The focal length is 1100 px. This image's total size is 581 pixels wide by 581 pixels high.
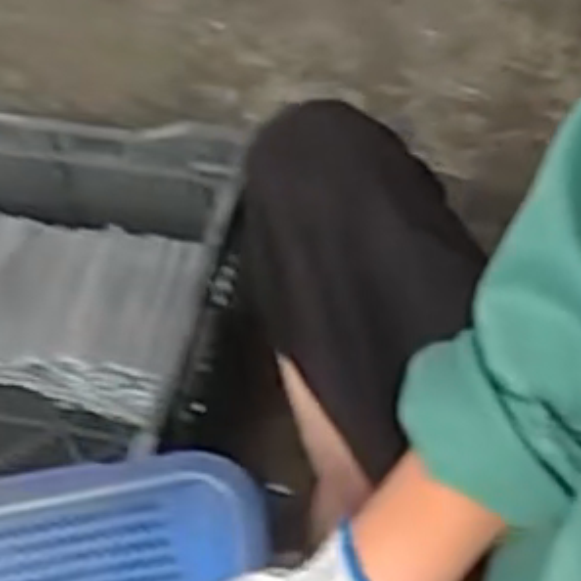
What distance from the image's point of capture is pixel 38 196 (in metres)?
1.124

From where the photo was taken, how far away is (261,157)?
609 millimetres

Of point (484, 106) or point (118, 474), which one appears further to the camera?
point (484, 106)

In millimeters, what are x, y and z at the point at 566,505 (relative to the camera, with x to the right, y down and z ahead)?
(107, 83, 435)

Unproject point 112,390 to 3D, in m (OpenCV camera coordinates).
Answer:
(-0.163, 0.089, 1.032)

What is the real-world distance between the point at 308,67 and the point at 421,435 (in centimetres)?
98.5

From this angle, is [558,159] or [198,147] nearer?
[558,159]

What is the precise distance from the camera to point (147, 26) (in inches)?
56.90

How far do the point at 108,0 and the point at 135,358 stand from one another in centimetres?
67.6

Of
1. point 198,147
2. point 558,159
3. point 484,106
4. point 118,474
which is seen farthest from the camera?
point 484,106

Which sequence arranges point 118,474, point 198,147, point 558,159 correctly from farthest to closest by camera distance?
1. point 198,147
2. point 118,474
3. point 558,159

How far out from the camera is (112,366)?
1.012m

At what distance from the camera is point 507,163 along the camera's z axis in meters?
1.255

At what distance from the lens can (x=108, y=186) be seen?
42.31 inches

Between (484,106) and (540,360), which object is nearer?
(540,360)

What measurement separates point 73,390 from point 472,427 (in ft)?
2.184

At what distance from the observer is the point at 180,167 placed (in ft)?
3.332

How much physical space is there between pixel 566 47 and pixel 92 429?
0.748 m

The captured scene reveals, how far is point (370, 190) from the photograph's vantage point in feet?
1.902

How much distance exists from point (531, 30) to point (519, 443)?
3.513 feet

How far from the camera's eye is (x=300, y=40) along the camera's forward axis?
140.1 centimetres

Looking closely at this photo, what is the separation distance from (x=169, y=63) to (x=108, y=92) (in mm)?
87

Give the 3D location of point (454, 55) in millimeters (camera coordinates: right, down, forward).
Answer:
(210, -300, 1374)
